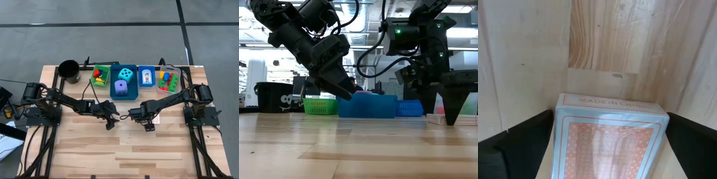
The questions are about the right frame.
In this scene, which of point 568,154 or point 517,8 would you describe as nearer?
point 517,8

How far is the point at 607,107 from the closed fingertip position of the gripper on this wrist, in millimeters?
11

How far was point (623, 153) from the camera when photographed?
0.391 ft

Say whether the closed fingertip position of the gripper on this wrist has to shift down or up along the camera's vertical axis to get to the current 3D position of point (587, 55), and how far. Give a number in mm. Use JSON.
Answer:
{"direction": "up", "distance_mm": 39}

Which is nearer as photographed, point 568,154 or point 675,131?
point 675,131

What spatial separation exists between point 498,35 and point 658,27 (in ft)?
0.285

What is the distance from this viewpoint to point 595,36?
89 mm

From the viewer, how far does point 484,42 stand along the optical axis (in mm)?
85

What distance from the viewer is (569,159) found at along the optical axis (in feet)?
0.392

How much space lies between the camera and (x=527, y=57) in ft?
0.297

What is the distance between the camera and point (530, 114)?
106 millimetres

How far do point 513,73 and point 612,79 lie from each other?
0.059 m

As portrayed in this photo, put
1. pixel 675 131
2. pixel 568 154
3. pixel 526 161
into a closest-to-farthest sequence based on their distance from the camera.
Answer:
1. pixel 526 161
2. pixel 675 131
3. pixel 568 154

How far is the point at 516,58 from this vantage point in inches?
3.55

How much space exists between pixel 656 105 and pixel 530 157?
0.081 metres

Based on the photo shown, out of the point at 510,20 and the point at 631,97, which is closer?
the point at 510,20

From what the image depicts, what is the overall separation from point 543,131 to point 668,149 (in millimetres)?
98

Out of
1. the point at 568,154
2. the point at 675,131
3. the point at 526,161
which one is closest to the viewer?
the point at 526,161

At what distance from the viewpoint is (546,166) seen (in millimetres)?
126

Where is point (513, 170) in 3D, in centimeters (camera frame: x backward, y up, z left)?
(-6.3, -3.2, 3.4)

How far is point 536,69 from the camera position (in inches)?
3.69

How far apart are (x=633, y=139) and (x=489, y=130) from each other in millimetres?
99

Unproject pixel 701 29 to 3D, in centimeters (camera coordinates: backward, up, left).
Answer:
(-9.2, 3.4, -5.9)

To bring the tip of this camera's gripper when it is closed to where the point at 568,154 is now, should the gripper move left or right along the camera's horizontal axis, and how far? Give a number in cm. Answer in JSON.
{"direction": "left", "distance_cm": 2.9}

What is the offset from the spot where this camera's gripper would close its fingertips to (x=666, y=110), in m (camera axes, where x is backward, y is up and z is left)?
(-0.004, 0.005, -0.040)

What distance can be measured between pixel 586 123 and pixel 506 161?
0.054m

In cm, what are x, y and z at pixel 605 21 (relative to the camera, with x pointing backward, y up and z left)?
(-8.6, 3.7, -0.4)
